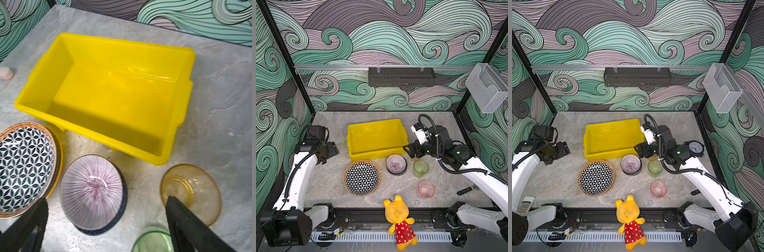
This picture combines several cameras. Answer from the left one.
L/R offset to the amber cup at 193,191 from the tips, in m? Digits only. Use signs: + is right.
0.177
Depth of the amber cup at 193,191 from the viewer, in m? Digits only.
0.285
